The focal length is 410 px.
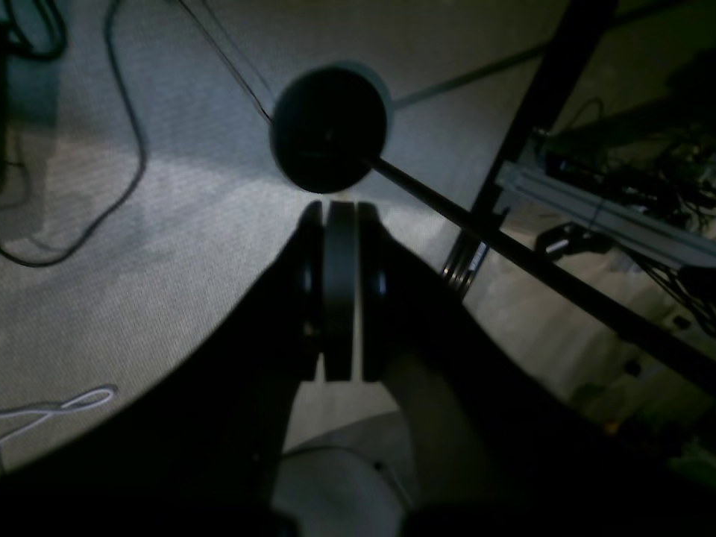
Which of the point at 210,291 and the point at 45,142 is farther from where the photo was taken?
the point at 210,291

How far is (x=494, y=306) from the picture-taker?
3.732 feet

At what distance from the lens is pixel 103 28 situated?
1.610 feet

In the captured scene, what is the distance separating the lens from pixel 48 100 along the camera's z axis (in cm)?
49.9

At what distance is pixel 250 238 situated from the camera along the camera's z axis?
2.357 ft

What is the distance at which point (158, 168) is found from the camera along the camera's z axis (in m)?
0.596

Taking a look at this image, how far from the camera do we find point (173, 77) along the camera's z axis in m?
0.550

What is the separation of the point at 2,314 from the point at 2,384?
135mm

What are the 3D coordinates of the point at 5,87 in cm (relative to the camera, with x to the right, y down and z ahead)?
(-42.2, -21.6, 47.4)

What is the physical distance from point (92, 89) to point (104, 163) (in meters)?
0.097

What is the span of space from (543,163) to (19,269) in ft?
3.250

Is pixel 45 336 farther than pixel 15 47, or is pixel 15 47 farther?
pixel 45 336

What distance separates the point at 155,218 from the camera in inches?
24.70

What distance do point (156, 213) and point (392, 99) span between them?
431 mm

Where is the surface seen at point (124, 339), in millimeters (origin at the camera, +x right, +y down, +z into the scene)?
(-405, 124, 698)

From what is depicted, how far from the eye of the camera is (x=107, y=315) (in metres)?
0.663

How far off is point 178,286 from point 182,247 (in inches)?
2.94

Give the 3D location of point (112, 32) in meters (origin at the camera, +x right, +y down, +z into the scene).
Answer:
(-0.305, -0.293, 0.498)

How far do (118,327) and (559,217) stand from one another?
102.1 centimetres

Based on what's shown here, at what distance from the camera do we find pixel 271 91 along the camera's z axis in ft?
2.007
